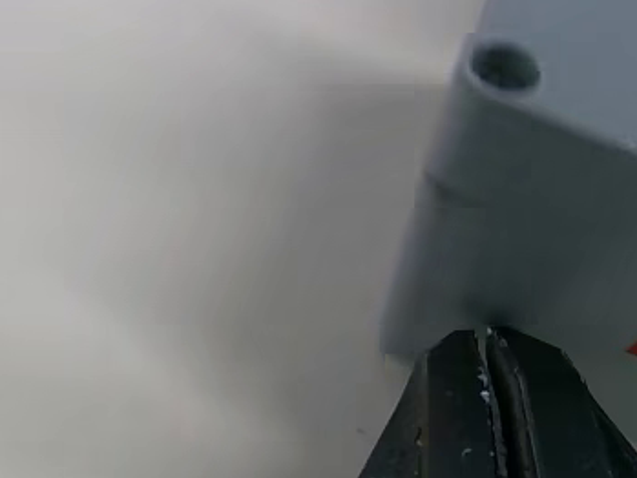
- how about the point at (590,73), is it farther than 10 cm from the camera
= no
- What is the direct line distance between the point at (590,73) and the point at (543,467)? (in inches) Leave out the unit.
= 1.5
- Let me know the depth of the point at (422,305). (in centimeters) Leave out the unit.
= 9.3
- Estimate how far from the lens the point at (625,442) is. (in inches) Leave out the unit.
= 2.5
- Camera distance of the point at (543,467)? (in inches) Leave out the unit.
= 2.4
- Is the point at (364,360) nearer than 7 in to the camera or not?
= yes
